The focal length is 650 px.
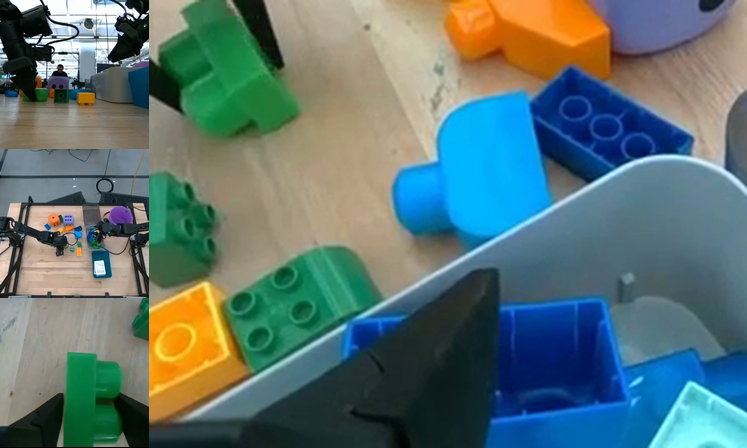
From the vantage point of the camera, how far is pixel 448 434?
79 millimetres

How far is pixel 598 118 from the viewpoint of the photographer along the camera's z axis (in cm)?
24.8

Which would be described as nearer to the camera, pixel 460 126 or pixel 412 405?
pixel 412 405

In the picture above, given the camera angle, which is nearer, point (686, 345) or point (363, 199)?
point (686, 345)

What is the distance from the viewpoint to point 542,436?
0.150m

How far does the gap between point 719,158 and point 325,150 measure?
17.0 cm

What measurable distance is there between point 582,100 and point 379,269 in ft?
0.342

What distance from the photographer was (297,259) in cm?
24.8

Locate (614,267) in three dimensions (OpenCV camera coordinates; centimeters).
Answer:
(5.3, 1.4, 20.0)

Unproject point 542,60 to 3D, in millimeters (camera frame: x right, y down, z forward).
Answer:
(42, -73, 281)

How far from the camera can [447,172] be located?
24.0 cm

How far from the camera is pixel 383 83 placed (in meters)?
0.308

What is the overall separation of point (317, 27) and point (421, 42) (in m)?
0.055

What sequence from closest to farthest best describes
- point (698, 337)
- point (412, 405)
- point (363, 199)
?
point (412, 405) → point (698, 337) → point (363, 199)

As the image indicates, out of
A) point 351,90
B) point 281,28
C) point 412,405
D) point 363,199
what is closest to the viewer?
point 412,405

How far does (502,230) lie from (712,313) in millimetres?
76

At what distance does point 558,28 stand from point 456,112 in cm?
6.0

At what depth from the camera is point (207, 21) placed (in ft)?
0.991

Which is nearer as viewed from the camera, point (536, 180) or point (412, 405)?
point (412, 405)

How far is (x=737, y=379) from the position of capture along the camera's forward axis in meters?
0.179

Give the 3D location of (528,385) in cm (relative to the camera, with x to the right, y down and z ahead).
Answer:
(2.2, 4.3, 17.3)

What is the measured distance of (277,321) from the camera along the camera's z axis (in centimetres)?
24.1

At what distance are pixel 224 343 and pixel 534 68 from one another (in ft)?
0.543
